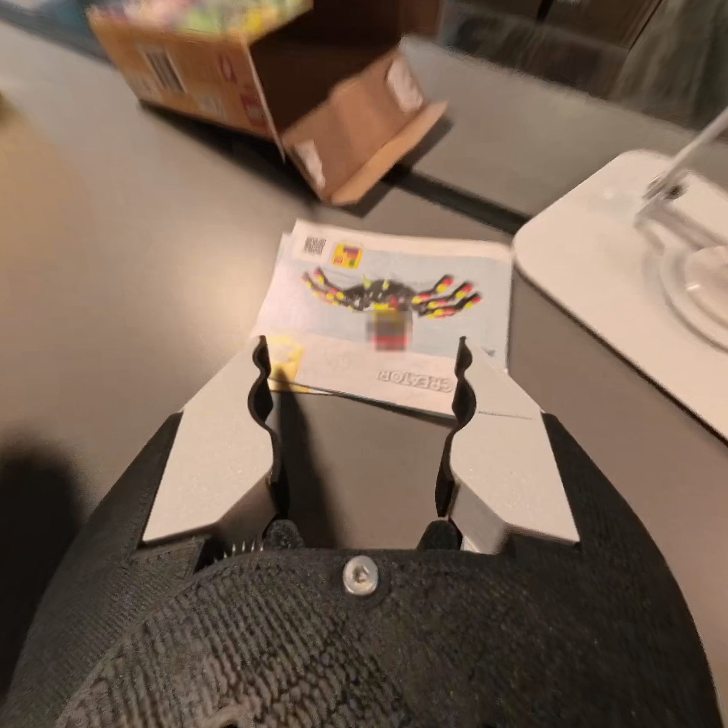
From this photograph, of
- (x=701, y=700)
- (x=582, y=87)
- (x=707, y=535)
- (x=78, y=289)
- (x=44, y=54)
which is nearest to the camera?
(x=701, y=700)

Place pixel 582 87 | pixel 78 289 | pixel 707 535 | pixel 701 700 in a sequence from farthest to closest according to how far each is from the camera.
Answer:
pixel 582 87
pixel 78 289
pixel 707 535
pixel 701 700

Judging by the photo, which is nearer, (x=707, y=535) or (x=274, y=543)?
(x=274, y=543)

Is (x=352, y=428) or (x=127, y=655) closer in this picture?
(x=127, y=655)

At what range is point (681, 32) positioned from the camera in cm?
176.1

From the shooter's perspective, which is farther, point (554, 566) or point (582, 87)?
point (582, 87)

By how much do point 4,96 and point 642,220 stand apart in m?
0.48

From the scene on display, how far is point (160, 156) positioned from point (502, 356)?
0.27 m

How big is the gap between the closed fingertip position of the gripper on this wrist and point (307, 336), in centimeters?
3.4

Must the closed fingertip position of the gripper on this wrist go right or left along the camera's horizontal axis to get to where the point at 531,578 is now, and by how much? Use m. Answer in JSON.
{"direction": "right", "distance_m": 0.028}

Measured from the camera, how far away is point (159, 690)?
0.04m

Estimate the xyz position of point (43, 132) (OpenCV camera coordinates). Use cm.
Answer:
(-23.7, -17.2, 22.6)

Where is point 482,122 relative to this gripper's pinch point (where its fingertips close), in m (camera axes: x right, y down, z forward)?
(0.095, -0.180, 0.092)

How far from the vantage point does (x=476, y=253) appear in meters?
0.18

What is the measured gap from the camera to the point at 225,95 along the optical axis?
182mm

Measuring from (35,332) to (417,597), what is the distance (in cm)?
22.9

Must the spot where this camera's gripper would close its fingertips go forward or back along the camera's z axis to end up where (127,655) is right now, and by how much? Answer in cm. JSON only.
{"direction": "back", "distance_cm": 11.1}

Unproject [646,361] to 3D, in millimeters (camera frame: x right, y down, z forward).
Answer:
(154, -1, 166)

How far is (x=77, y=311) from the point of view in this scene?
6.79 inches

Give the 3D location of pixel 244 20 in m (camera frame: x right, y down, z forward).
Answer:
(-0.063, -0.181, 0.161)

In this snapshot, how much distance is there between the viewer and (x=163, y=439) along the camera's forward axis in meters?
0.08

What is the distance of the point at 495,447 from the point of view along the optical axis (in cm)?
7.8

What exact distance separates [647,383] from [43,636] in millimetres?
238

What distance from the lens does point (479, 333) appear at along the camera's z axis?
0.533ft

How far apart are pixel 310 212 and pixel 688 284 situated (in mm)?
234

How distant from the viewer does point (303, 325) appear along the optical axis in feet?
0.56

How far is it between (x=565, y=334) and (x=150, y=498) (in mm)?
202
